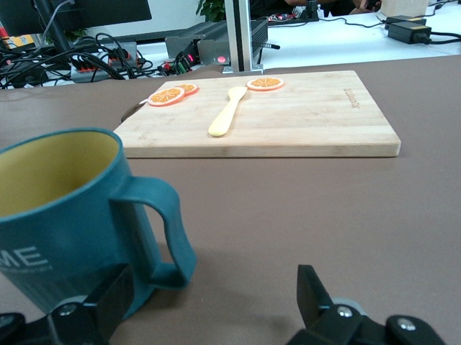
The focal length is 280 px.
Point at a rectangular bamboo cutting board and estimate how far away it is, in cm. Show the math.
Location: (324, 114)
Endpoints: (132, 115), (382, 113)
Size in pixels = √((382 − 132)² + (115 − 113)²) = 250 px
Actual size ≈ 32.4 cm
Depth = focal length × actual size ÷ size in pixels = 280 × 32.4 ÷ 250 = 36.3 cm
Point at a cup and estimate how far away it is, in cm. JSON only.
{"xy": [74, 221], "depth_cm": 11.2}
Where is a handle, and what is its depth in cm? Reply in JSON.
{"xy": [171, 276], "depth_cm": 16.7}
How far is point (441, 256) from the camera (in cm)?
18.0
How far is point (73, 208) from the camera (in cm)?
11.0
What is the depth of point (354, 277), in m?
0.175
